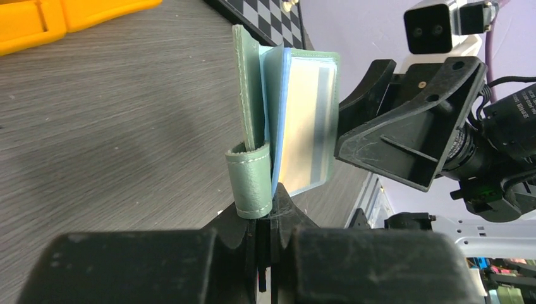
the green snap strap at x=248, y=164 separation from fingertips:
0.062m
